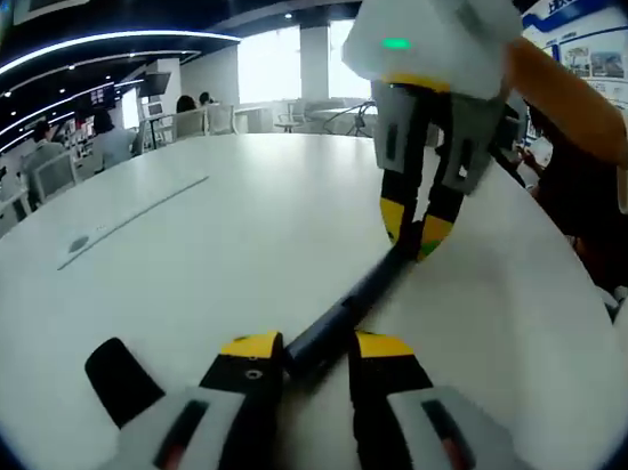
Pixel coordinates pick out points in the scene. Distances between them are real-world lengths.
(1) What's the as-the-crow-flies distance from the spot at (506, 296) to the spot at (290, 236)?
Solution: 0.194 m.
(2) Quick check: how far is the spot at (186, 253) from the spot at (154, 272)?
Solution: 0.035 m.
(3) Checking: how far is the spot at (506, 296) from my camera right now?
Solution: 0.138 m.
